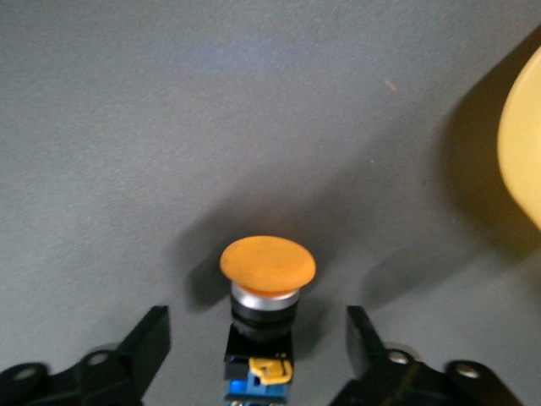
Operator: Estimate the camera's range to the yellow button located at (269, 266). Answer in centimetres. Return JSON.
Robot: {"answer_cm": 12.8}
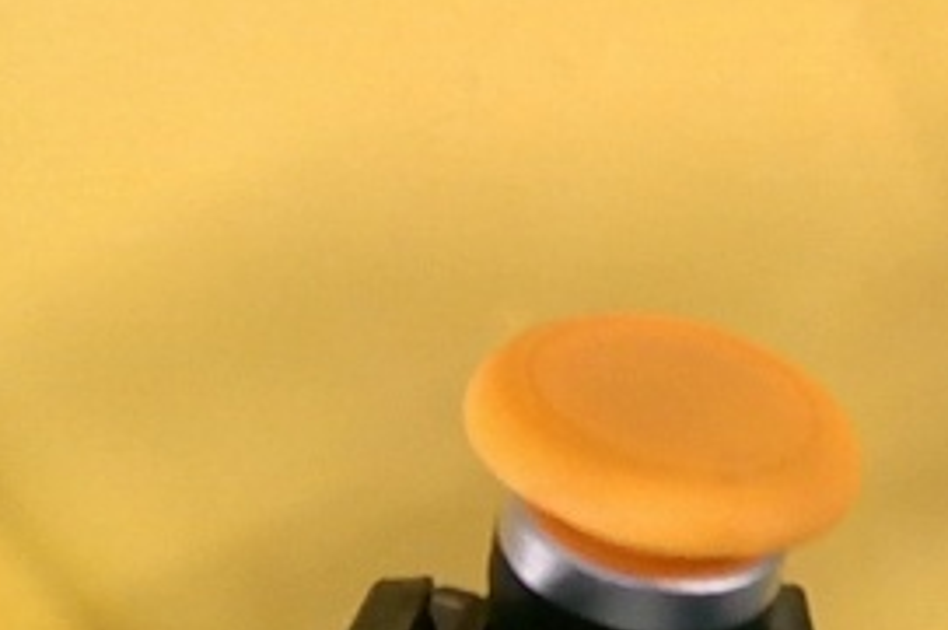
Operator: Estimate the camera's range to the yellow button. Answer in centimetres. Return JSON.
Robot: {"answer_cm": 12.8}
